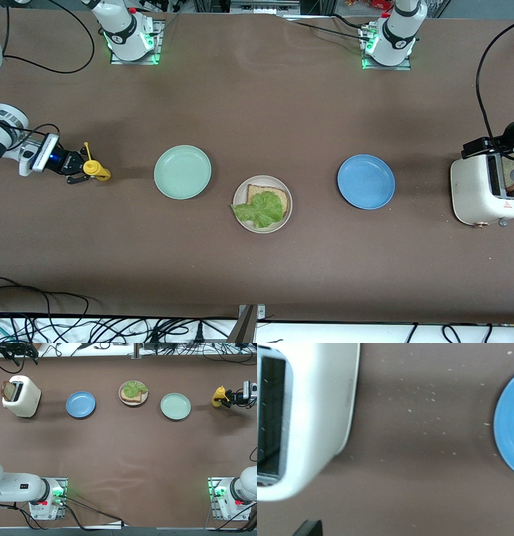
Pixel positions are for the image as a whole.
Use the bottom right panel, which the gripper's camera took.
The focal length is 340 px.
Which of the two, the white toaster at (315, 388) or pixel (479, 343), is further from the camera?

My answer is pixel (479, 343).

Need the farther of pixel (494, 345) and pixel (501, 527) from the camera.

Pixel (501, 527) is further away.

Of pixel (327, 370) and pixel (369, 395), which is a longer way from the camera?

Pixel (369, 395), I'd say.

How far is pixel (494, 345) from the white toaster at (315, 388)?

About 255 millimetres apart.

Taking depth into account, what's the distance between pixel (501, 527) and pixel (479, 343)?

My estimate is 297 millimetres.

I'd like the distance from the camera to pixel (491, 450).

The depth is 500 millimetres.

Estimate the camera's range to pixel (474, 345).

Pixel (474, 345) sits about 454 millimetres away.

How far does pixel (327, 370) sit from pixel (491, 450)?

Close to 276 millimetres.

